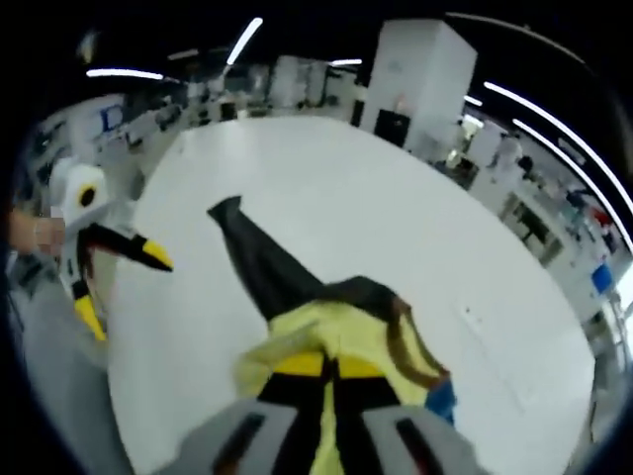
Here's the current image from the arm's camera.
How long would a straight line from the surface at 193,404 to the surface at 435,259 be, in inches? Leave out the unit.
Answer: 19.0
What's the distance from my viewpoint to the surface at 155,311, in inches? Leave out the unit.
Answer: 9.0
Which one is closer to the lens, the surface at 416,223 or the surface at 396,128, in this image?
Answer: surface at 416,223
need distance the surface at 246,124 to the surface at 396,128
Measure in inches. Leave out the unit.
Answer: 67.2
